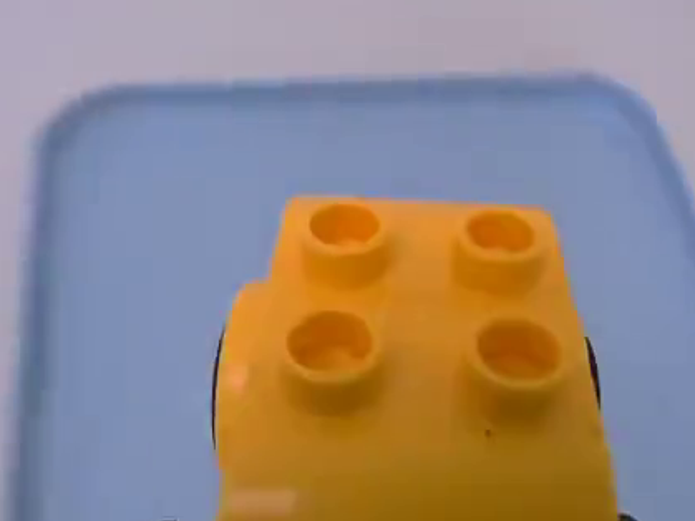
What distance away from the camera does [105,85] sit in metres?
0.313

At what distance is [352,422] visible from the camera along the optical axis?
6.1 centimetres

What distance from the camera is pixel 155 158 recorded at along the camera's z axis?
11.42 inches

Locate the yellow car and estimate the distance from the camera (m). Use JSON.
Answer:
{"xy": [417, 443], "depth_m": 0.059}

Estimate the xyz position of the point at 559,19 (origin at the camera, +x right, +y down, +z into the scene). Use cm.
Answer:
(11.9, -13.4, 36.6)

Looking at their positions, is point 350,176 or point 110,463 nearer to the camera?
point 110,463

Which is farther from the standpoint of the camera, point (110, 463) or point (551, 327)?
point (110, 463)

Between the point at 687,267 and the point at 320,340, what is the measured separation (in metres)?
0.263

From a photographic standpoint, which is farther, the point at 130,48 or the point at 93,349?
the point at 130,48

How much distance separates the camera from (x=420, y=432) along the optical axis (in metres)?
0.060

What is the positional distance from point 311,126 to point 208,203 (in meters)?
0.062

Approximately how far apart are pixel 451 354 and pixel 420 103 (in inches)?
10.59

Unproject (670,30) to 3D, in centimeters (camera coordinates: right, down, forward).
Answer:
(18.5, -13.1, 37.0)

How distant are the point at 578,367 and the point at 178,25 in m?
0.320

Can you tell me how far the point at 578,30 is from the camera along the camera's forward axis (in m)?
0.362

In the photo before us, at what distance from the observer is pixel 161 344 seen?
9.74 inches

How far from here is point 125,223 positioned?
27.3 cm

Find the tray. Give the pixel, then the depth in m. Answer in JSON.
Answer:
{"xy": [158, 244], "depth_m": 0.269}

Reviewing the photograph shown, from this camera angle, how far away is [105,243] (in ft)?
0.878
